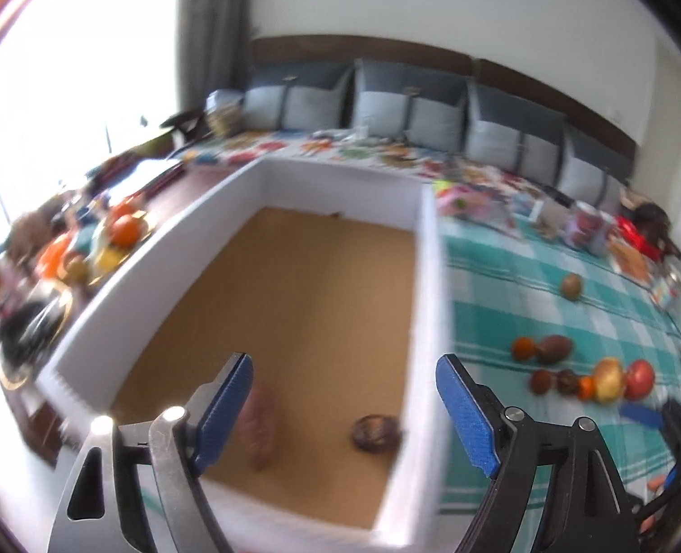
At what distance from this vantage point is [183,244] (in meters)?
0.302

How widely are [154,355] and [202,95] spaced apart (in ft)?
5.299

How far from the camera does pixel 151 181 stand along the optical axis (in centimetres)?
73.8

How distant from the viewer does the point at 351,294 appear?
35.0cm

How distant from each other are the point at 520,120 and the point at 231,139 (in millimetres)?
1437

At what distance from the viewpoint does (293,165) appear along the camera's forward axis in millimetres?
440

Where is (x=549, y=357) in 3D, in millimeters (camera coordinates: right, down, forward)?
(262, 100, 267)

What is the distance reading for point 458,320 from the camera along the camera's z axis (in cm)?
33.7

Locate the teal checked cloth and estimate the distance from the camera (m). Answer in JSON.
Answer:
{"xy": [527, 290], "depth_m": 0.389}

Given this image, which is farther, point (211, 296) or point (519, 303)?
point (519, 303)

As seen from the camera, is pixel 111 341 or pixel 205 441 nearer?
pixel 205 441

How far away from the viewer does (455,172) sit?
99.9cm

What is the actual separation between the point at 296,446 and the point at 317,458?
0.82 inches

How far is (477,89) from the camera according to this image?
3.368 ft

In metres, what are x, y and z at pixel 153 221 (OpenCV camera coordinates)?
(-0.494, -0.148, 0.609)

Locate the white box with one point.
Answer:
[430, 272]

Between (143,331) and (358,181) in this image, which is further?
(358,181)

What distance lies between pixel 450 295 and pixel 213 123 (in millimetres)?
1360

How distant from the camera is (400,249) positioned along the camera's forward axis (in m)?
0.431
